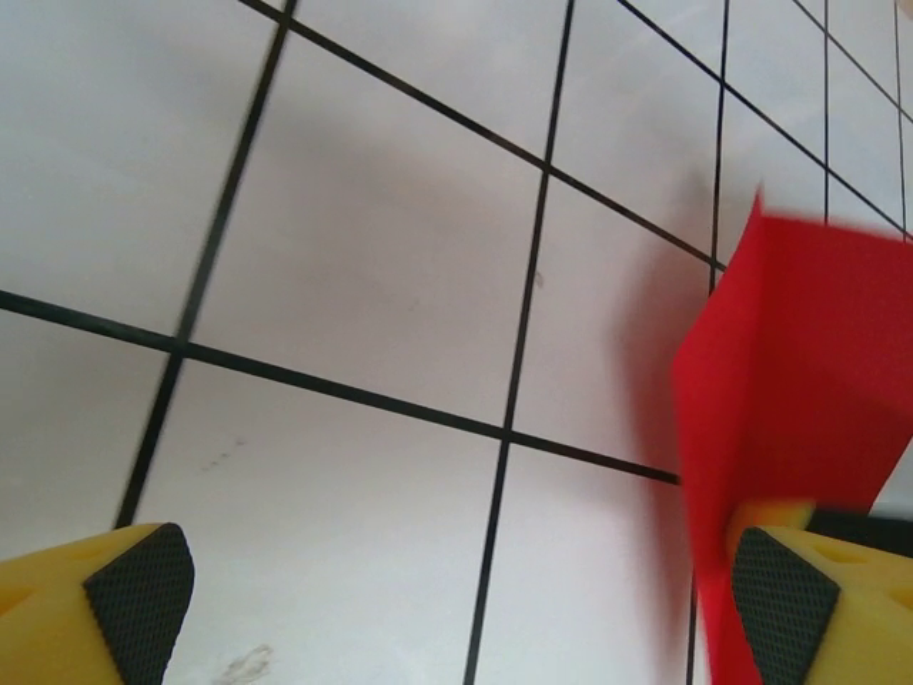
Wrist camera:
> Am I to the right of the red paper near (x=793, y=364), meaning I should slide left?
nope
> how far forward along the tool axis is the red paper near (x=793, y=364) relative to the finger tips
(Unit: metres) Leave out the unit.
0.127
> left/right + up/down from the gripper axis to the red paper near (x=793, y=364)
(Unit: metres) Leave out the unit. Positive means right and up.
(0.132, -0.033)
